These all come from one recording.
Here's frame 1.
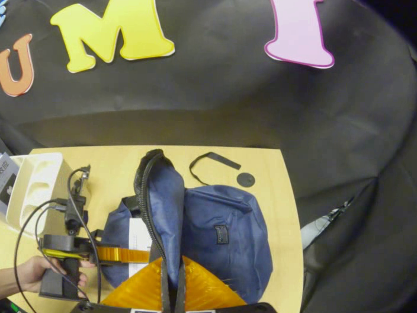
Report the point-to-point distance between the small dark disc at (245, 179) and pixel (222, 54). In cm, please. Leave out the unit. 38.8
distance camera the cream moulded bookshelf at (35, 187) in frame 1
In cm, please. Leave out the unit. 32.3
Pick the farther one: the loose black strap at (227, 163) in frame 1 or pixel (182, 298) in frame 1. loose black strap at (227, 163) in frame 1
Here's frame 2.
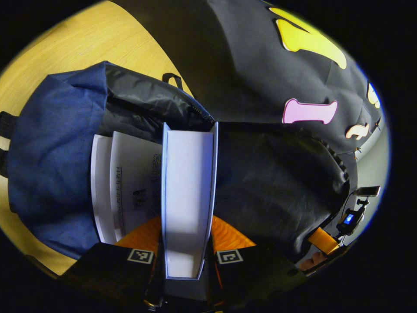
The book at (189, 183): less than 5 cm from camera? No
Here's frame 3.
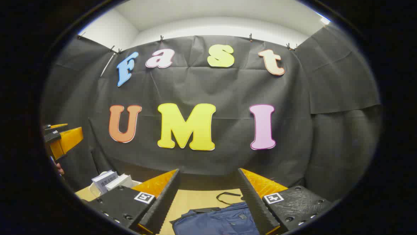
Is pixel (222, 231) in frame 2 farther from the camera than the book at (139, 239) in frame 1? No
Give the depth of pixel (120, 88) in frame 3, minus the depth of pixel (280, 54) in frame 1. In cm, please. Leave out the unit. 33.8
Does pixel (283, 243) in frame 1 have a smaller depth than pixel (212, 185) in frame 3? Yes
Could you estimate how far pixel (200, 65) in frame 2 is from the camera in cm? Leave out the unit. 32.5
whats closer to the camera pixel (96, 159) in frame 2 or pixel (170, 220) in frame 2 pixel (170, 220) in frame 2
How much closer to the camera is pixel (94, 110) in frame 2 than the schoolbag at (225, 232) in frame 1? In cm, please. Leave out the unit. 29.1
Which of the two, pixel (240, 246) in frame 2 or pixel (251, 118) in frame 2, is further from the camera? pixel (251, 118) in frame 2
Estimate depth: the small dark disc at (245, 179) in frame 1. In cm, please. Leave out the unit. 54.9
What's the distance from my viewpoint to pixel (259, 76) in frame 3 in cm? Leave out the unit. 66.7
